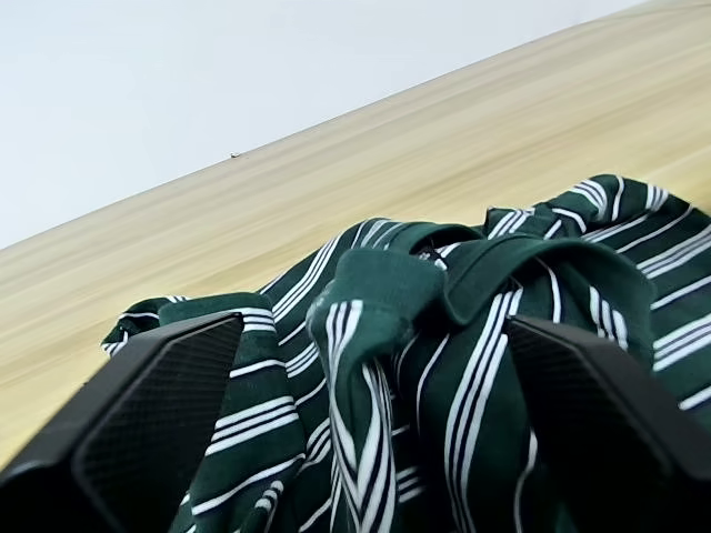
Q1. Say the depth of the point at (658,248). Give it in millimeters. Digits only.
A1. 165

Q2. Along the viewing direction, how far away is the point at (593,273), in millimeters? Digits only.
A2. 140

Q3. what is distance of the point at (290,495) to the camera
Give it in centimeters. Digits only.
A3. 12.4

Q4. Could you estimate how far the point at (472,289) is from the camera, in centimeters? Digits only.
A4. 13.5

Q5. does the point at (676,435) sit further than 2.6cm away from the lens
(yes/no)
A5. Yes.

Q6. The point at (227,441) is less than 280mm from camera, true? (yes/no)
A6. Yes.

